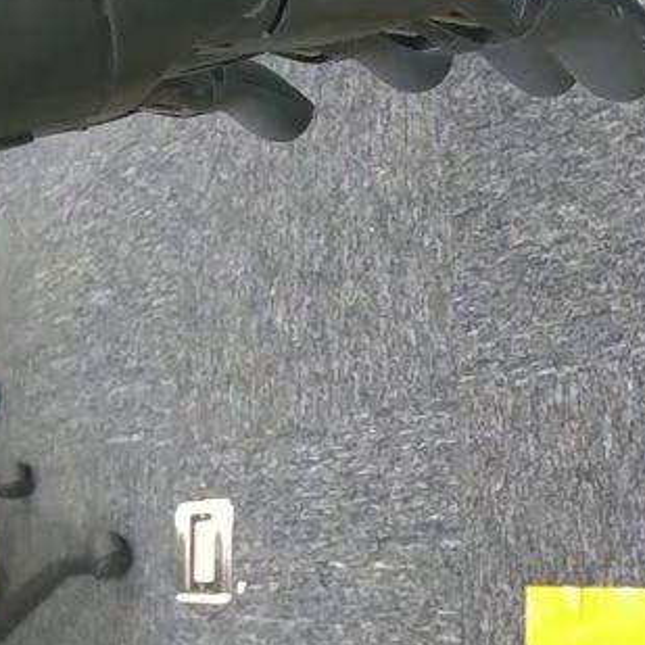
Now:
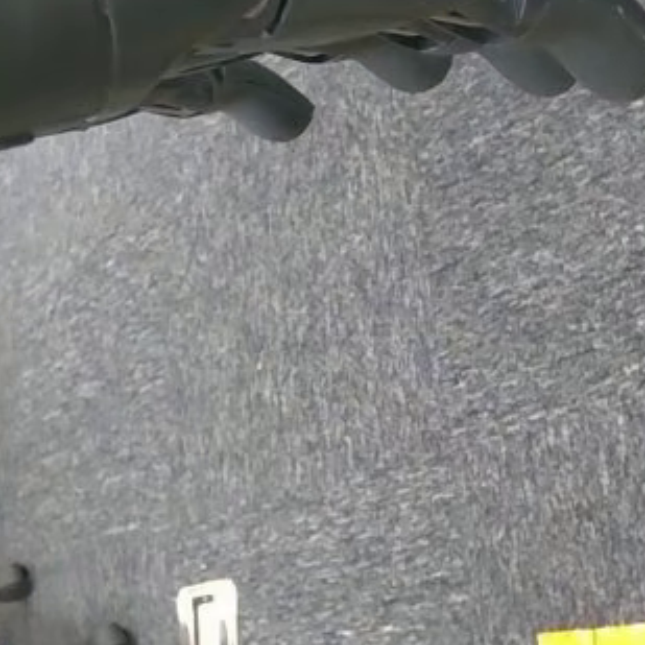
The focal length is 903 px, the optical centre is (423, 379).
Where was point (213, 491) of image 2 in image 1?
[218, 411]
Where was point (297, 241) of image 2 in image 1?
[320, 168]
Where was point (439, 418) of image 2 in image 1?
[448, 363]
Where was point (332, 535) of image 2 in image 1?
[333, 468]
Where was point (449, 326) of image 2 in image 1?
[467, 272]
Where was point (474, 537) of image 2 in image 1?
[473, 485]
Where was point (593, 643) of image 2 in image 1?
[580, 601]
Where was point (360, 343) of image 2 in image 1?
[375, 279]
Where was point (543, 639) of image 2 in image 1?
[531, 592]
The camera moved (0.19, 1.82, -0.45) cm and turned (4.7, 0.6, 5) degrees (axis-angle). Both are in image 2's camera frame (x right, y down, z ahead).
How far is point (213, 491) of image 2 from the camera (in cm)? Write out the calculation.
Match in image 1: (218, 411)
Lens distortion: small
With the camera's turn undone = (218, 411) rotated by (-4.7, -0.6, -5) degrees = (213, 504)
Disparity in y = 504 - 491 = 13 px
Pixels from centre = 504 - 379 = 125 px
Depth = (focal length * move down - pixels from centre * move ahead) / disparity = (903 * 1.82 - 125 * (-0.45)) / 13 = (1643.46 - (-56.25)) / 13 = 1699.71 / 13 = 130.7 cm
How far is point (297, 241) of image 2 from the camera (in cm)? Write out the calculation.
Match in image 1: (320, 168)
Lens distortion: small
With the camera's turn undone = (320, 168) rotated by (-4.7, -0.6, -5) degrees = (297, 254)
Disparity in y = 254 - 241 = 13 px
Pixels from centre = 254 - 379 = -125 px
Depth = (focal length * move down - pixels from centre * move ahead) / disparity = (903 * 1.82 - (-125) * (-0.45)) / 13 = (1643.46 - 56.25) / 13 = 1587.21 / 13 = 122.1 cm
